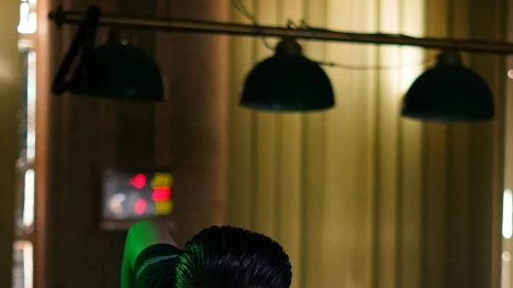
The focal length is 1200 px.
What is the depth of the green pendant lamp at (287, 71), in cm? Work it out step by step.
Edge pixels: (240, 96), (335, 97)
Actual span ≈ 34.9 cm
Span in pixels = √((335 − 240)² + (97 − 96)²) = 95 px
Depth = focal length × actual span / span in pixels = 1200 × 34.9 / 95 = 440.8 cm
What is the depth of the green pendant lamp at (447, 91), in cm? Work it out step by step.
Edge pixels: (402, 101), (494, 101)
Actual span ≈ 34.7 cm
Span in pixels = 494 − 402 = 92 px
Depth = focal length × actual span / span in pixels = 1200 × 34.7 / 92 = 452.6 cm
